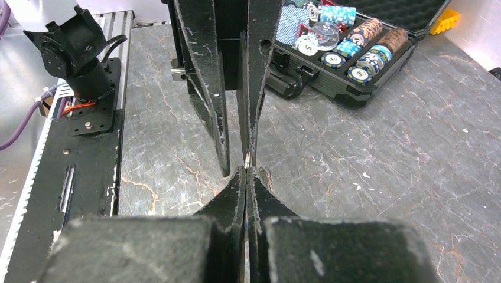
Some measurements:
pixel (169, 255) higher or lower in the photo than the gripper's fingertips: lower
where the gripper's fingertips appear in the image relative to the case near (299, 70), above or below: below
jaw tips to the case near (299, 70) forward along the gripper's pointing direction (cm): 29.0
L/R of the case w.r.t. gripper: right
